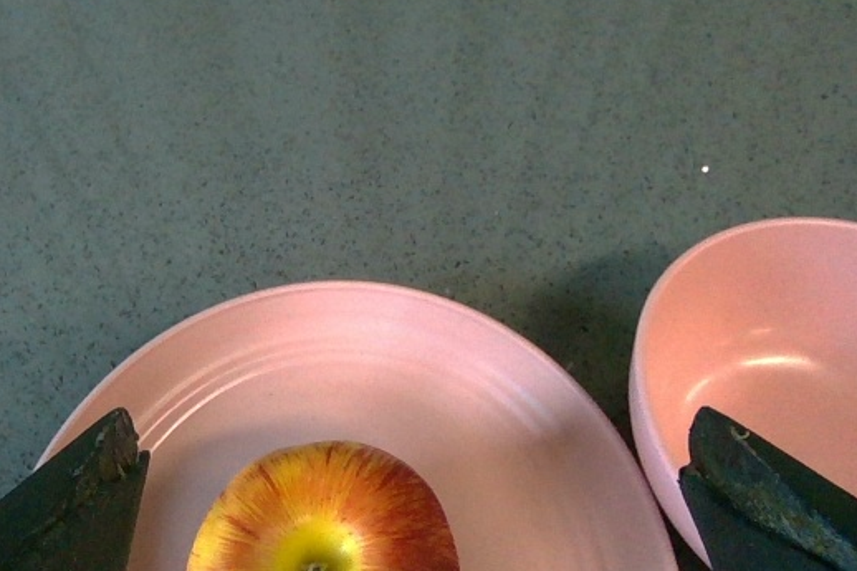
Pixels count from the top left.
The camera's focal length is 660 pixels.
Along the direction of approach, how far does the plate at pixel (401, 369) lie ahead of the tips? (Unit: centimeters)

11.6 centimeters more.

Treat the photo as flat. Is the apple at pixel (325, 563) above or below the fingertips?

The apple at pixel (325, 563) appears below the fingertips in the photo.

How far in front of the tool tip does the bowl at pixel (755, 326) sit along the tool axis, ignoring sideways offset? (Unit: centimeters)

12.3 centimeters in the pointing direction.

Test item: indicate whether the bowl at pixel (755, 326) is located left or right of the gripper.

Confirmed: right.

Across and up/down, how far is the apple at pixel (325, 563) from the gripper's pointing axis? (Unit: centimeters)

Move the gripper 1.2 centimeters left and 6.3 centimeters down.

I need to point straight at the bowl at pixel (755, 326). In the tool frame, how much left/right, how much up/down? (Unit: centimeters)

The alignment correction needed for the bowl at pixel (755, 326) in the end effector's frame is 14.4 centimeters right and 6.6 centimeters down.

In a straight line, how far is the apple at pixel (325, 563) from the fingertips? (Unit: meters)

About 0.068 meters straight-line.

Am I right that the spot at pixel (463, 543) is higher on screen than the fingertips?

No.

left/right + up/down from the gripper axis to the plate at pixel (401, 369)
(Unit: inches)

To center the plate at pixel (401, 369) on the tool axis, the gripper moves 0.5 inches right and 3.2 inches down.

